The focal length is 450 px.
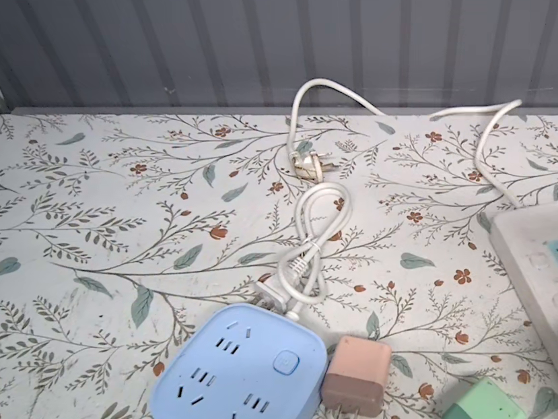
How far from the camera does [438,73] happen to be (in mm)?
562

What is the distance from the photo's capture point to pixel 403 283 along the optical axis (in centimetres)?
38.3

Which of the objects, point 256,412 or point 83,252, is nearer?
point 256,412

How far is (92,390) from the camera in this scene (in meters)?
0.371

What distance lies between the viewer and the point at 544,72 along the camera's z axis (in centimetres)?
53.1

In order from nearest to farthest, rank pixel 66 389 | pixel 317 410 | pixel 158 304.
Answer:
pixel 317 410 → pixel 66 389 → pixel 158 304

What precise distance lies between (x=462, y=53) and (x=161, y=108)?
376 mm

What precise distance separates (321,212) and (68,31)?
0.348 metres

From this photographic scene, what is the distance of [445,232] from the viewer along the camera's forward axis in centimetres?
41.4

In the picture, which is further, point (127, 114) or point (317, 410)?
point (127, 114)

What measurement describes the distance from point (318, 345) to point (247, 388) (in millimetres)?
54

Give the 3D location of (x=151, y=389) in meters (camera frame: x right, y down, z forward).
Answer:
(-0.079, 0.113, 0.327)

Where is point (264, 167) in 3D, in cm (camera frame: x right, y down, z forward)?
(-0.9, -3.9, 51.7)

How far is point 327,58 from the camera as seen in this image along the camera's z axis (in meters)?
0.578

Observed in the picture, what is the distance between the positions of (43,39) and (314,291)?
0.429 m

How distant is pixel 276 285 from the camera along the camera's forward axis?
38.5 centimetres

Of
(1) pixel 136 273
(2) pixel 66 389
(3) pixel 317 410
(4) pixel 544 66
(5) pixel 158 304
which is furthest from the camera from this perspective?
(4) pixel 544 66

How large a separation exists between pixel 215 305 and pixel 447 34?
38.6cm

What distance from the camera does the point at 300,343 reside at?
1.078ft

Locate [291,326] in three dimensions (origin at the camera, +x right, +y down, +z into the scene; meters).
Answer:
(0.010, 0.081, 0.340)

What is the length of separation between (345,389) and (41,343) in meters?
0.242

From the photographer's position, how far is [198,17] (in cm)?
57.8

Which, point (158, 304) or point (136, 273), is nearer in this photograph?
point (158, 304)
